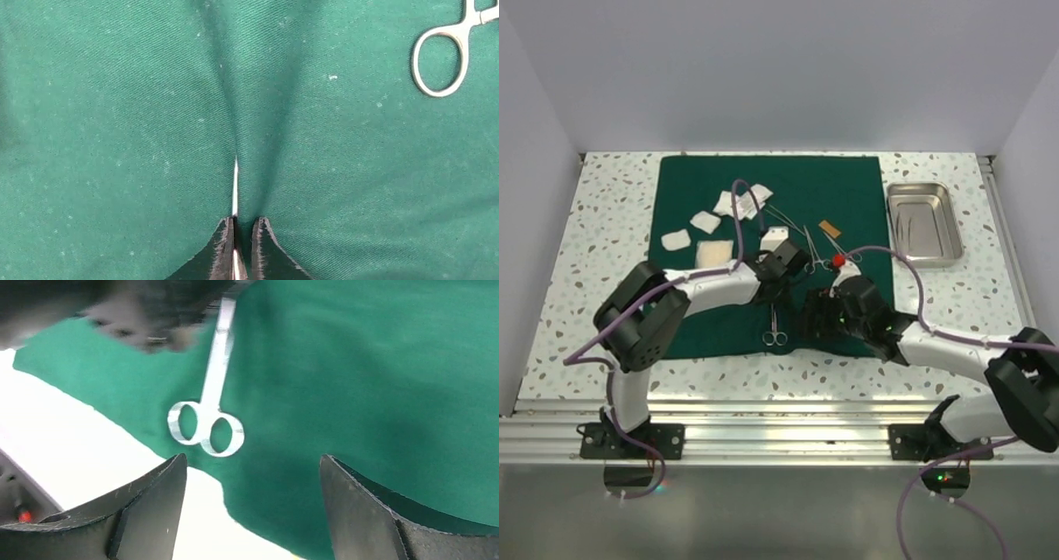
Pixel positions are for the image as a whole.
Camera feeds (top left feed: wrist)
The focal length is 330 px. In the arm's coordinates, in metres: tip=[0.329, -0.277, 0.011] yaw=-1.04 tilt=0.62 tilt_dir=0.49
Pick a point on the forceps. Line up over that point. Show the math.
Forceps: pixel (468, 23)
Where the gripper would land: (247, 222)
Gap right in the picture ≈ 0.092 m
Gap up in the picture ≈ 0.087 m
Picture right, in the arm's axes = (cos(yaw), sin(yaw)) = (cos(-1.04), sin(-1.04)) = (0.506, -0.862)
Picture up, in the arm's axes = (-sin(yaw), cos(yaw)) = (0.862, 0.506)
Move = gap right · picture right + gap up · picture up = 0.092 · (0.506, -0.862) + 0.087 · (0.862, 0.506) = (0.122, -0.035) m
Goal = tip + move = (0.329, -0.277) + (0.122, -0.035) = (0.451, -0.312) m
Distance to move = √(0.122² + (-0.035)²) = 0.127 m
Lined up before the move (within 0.02 m)? 0.127 ≥ 0.02, so no
